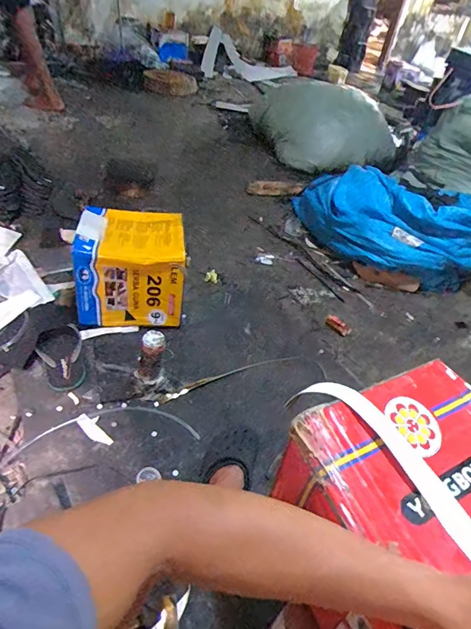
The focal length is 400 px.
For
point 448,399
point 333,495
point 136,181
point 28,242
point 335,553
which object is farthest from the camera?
point 136,181

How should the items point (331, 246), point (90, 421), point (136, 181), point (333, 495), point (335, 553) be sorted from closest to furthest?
1. point (335, 553)
2. point (333, 495)
3. point (90, 421)
4. point (331, 246)
5. point (136, 181)

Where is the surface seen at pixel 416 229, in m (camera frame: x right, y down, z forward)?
(0.552, -0.260, 1.220)

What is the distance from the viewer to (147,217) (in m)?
1.038

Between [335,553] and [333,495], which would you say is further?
[333,495]

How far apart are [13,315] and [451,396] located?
963 millimetres

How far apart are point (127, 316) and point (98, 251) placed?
7.45 inches

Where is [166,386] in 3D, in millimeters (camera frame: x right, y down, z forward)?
(-159, 166, 919)

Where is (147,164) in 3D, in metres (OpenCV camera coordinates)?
(-0.401, -0.682, 1.824)

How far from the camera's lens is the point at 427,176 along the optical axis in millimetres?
1615

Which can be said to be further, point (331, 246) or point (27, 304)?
point (331, 246)

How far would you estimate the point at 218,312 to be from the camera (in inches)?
46.09

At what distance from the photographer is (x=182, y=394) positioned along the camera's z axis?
37.08 inches

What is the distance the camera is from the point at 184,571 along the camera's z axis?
0.946 feet

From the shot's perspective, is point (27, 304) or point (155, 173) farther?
point (155, 173)

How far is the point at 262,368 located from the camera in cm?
101.3

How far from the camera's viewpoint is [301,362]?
1052mm

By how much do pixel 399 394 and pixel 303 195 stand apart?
130.2 cm

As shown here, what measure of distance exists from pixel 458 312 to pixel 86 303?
3.760 ft

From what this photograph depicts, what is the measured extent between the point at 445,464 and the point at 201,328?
78.6 centimetres

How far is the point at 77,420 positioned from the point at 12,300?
390 millimetres

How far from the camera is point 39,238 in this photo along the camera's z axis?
125.1 cm

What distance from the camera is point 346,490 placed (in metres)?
0.375
